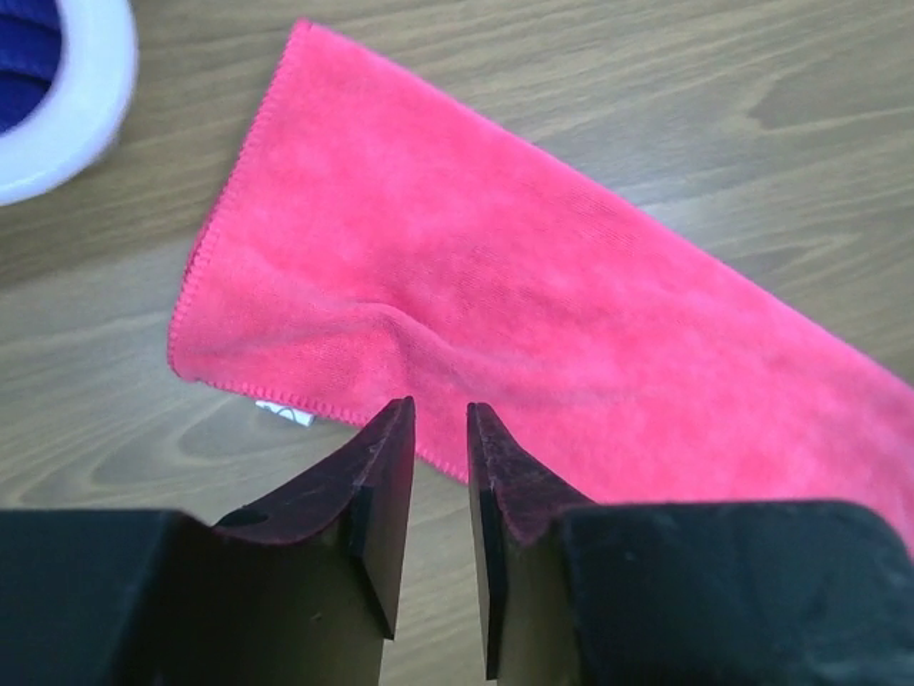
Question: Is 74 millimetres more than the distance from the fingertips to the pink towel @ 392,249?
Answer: No.

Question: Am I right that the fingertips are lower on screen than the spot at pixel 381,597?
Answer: No.

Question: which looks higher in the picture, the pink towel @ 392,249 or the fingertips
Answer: The pink towel @ 392,249.

